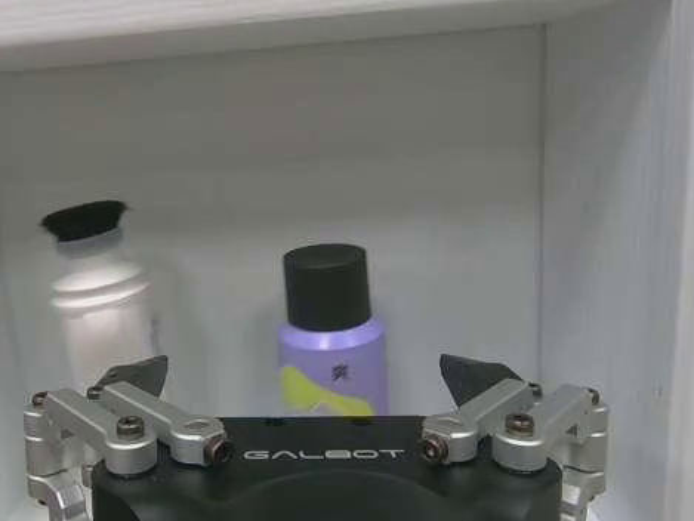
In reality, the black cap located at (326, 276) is 3 centimetres wide.
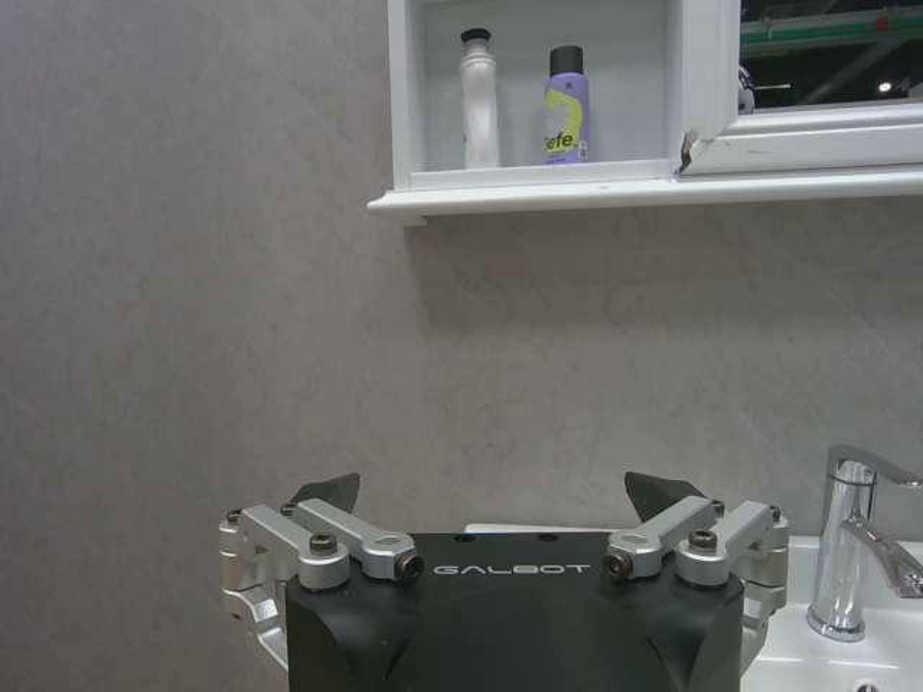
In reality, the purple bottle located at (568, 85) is 4 centimetres wide.
